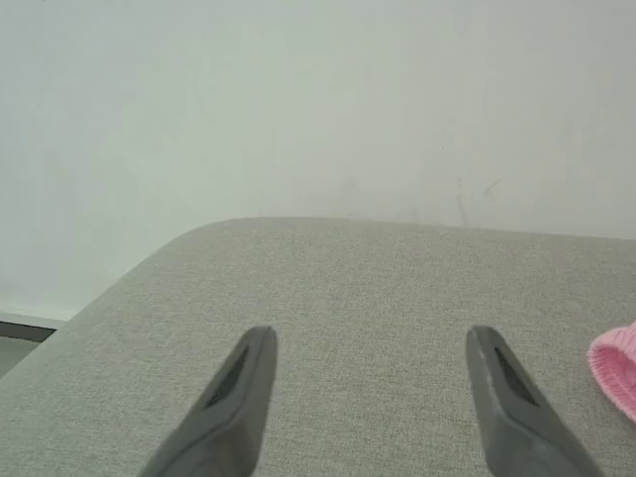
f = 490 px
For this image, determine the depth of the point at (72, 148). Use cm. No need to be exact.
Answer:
78 centimetres
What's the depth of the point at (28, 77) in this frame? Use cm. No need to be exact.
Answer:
74 centimetres
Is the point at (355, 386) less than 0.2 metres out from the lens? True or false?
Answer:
false
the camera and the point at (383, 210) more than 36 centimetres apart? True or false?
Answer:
true
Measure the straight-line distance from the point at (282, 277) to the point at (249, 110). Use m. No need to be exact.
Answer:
0.32 metres
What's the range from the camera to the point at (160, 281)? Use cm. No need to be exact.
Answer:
43 centimetres
